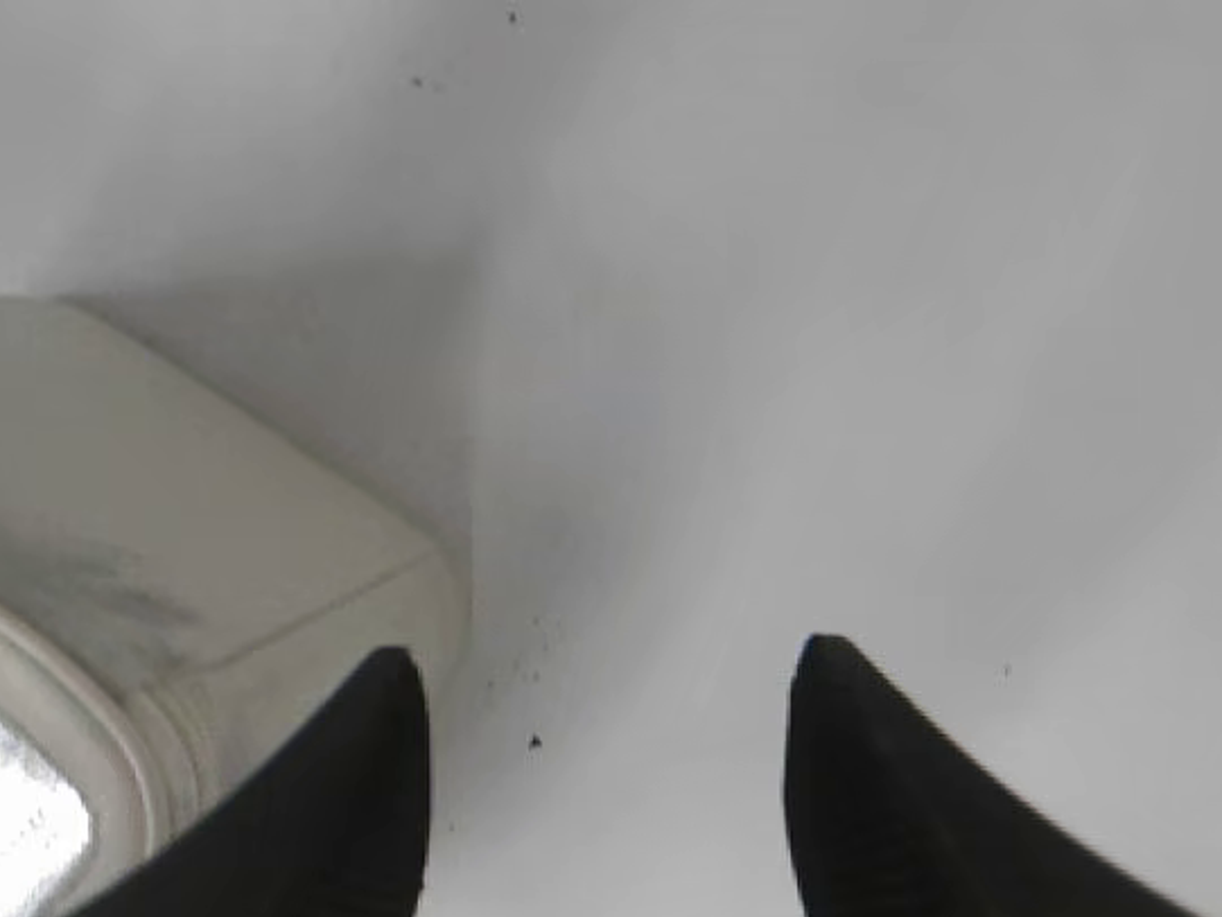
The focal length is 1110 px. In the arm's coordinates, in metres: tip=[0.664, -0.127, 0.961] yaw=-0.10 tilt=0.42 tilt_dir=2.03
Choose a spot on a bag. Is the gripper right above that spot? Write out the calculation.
Bag: at (141, 522)
Going straight down, the gripper lands at: (740, 557)
Error right in the image ≈ -0.118 m
Error up in the image ≈ 0.013 m
Image right, in the arm's axes = (cos(yaw), sin(yaw)) = (cos(-0.10), sin(-0.10)) = (0.995, -0.100)
Image up, in the arm's axes = (-sin(yaw), cos(yaw)) = (0.100, 0.995)
Move = error right × image right + error up × image up = -0.118 × (0.995, -0.100) + 0.013 × (0.100, 0.995) = (-0.116, 0.025) m
Target = tip + move = (0.664, -0.127) + (-0.116, 0.025) = (0.548, -0.102) m
Distance to move = √((-0.116)² + 0.025²) = 0.119 m
Lined up (within 0.02 m)? 0.119 ≥ 0.02, so no
